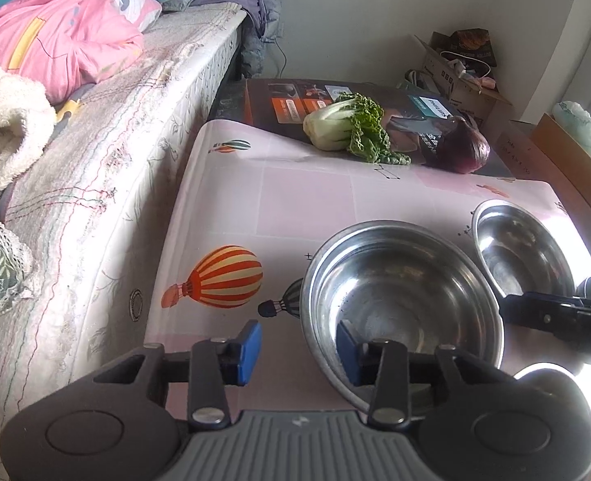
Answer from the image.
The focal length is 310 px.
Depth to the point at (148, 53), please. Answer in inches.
Approx. 19 in.
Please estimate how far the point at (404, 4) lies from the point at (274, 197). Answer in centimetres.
Approx. 161 cm.
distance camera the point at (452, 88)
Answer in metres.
Approx. 1.24 m.
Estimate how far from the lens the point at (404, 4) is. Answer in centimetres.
Approx. 119 cm.
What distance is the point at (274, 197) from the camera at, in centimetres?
Approx. 33 cm.
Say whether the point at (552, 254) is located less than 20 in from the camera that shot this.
Yes.
